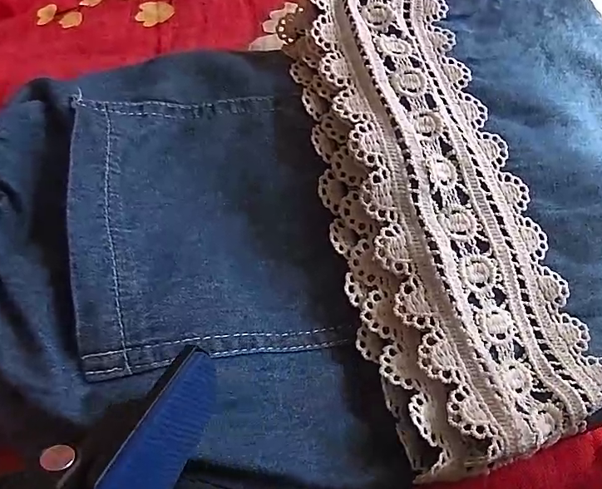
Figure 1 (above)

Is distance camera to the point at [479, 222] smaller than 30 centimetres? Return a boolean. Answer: true
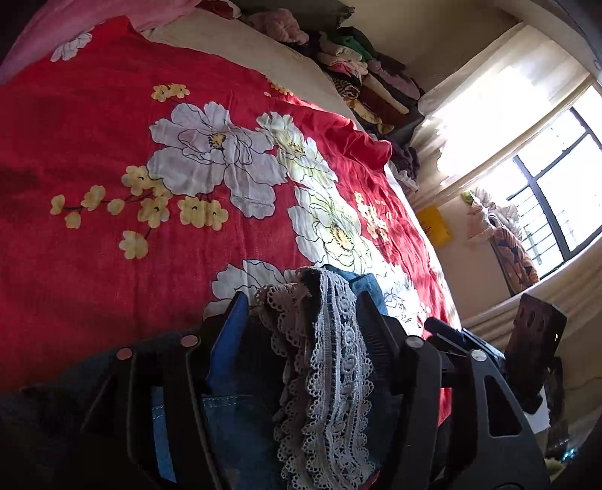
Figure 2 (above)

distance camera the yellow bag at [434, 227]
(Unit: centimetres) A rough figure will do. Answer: Close to 152 centimetres.
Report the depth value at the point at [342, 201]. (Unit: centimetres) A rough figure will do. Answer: The depth is 35 centimetres.
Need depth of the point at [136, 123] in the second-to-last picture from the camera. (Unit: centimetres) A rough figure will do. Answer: It's about 18 centimetres away.
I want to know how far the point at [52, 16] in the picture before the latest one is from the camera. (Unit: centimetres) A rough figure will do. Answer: Roughly 27 centimetres from the viewpoint.
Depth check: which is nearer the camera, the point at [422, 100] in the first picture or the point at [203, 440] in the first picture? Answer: The point at [203, 440] in the first picture is closest.
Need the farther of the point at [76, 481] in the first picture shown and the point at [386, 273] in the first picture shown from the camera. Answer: Farther: the point at [386, 273] in the first picture shown
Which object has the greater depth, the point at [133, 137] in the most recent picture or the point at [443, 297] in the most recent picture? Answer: I think the point at [443, 297] in the most recent picture.
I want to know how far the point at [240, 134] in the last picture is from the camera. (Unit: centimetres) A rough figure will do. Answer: 25 centimetres.
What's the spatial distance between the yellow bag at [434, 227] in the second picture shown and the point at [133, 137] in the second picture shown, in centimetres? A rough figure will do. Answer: About 179 centimetres, straight-line.
